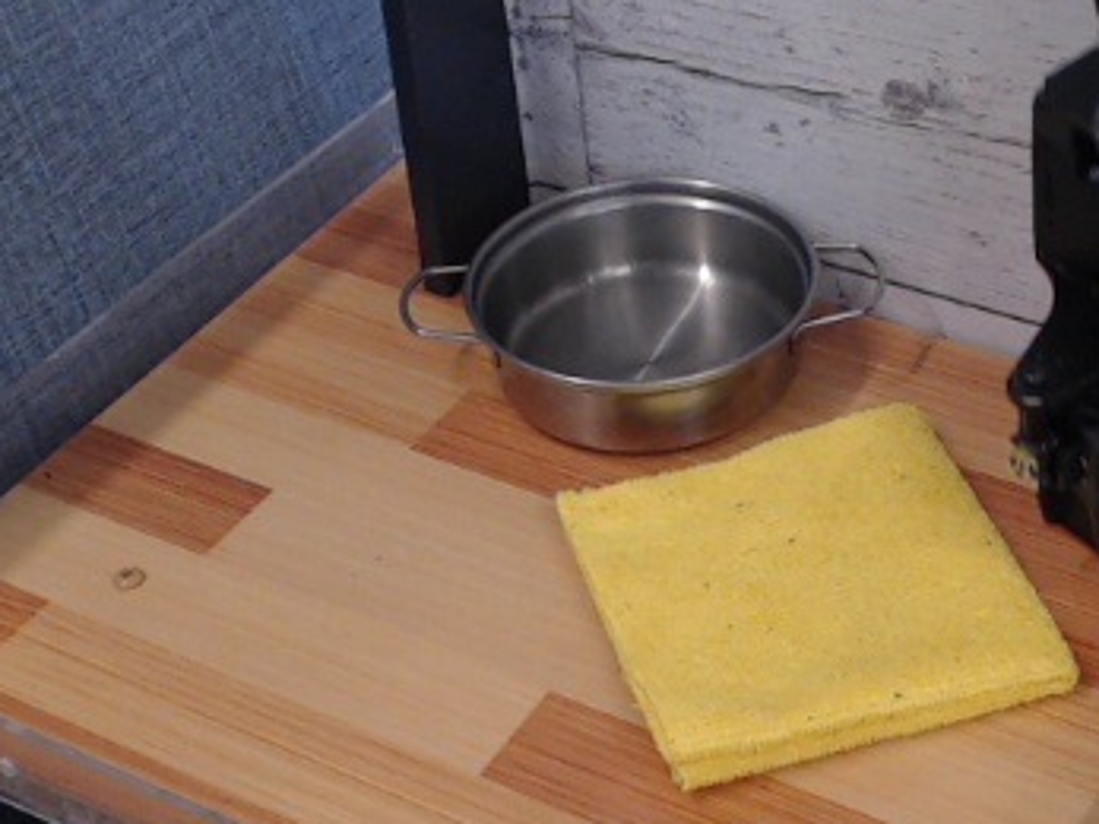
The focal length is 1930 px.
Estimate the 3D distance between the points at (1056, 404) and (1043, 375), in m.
0.011
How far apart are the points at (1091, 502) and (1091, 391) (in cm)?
2.6
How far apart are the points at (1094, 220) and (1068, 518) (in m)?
0.079
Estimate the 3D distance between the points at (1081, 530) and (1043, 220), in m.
0.077
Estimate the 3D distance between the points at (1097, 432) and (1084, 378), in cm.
1.5
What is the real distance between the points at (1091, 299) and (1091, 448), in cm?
3.6
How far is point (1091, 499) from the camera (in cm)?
44.5
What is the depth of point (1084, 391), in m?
0.436
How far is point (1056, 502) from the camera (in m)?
0.476
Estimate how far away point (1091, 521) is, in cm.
45.3
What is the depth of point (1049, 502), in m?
0.475
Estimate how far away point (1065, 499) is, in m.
0.472
